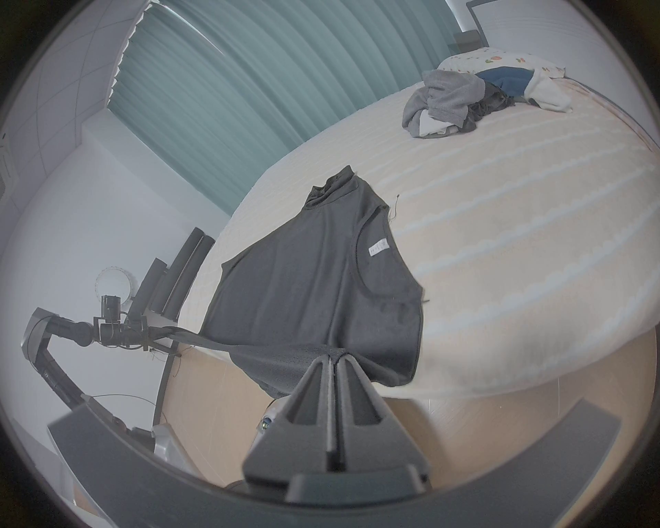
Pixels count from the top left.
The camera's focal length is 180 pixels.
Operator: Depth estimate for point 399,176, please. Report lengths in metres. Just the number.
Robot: 0.334
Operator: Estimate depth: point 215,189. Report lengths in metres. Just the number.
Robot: 2.054
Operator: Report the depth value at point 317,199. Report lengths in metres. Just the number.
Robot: 0.455
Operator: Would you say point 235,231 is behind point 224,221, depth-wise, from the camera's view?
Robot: nope
